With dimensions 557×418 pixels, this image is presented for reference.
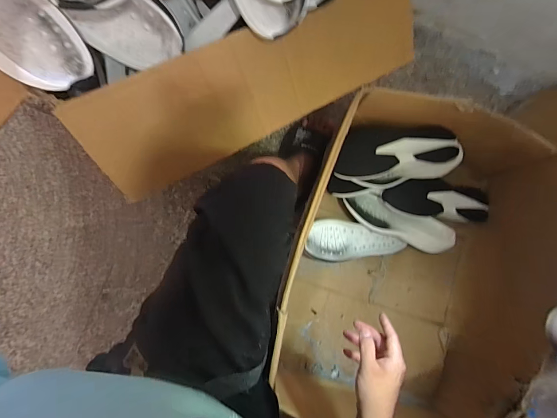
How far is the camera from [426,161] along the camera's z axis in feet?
2.582

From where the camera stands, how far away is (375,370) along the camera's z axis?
455 millimetres

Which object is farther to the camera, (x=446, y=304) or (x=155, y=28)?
(x=446, y=304)

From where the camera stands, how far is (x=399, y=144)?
76.4cm

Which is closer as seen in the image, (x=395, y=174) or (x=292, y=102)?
(x=292, y=102)

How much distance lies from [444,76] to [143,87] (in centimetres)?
93.9

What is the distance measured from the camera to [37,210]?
864 mm

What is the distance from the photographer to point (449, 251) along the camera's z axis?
87.0 centimetres

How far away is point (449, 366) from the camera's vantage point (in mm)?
857

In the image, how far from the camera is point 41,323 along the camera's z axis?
0.842 meters

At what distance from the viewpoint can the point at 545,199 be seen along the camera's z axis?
69.8 cm

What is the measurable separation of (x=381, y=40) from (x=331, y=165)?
0.243 meters

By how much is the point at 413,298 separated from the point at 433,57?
756 mm

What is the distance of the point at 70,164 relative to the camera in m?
0.881

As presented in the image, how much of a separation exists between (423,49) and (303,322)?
92.2cm

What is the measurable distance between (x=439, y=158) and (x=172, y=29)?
2.107 feet

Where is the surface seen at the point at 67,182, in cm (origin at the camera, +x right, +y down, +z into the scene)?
(-55.2, -7.0, 87.7)

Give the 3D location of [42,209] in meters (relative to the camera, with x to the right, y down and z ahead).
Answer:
(-0.606, 0.002, 0.866)

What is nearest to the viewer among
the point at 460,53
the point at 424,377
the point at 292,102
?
the point at 292,102

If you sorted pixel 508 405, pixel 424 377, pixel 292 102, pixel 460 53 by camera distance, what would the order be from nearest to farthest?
1. pixel 292 102
2. pixel 508 405
3. pixel 424 377
4. pixel 460 53

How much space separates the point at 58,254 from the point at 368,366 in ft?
2.662

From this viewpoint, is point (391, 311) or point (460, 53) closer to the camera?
point (391, 311)

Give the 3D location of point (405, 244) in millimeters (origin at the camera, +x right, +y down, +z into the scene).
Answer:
(360, 99, 896)
